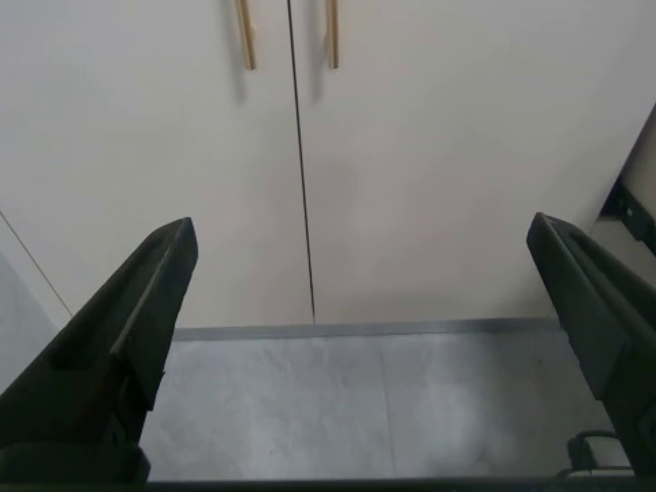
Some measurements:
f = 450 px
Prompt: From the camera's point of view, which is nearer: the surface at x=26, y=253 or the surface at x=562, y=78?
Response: The surface at x=562, y=78.

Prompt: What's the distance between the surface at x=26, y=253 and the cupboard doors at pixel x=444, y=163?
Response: 582 mm.

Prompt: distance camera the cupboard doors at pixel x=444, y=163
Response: 556 mm.

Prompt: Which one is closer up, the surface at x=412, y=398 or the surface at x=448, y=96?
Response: The surface at x=448, y=96.

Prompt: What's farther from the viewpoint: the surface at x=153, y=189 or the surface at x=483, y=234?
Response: The surface at x=483, y=234.

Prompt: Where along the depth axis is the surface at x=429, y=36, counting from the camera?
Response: 448 mm.

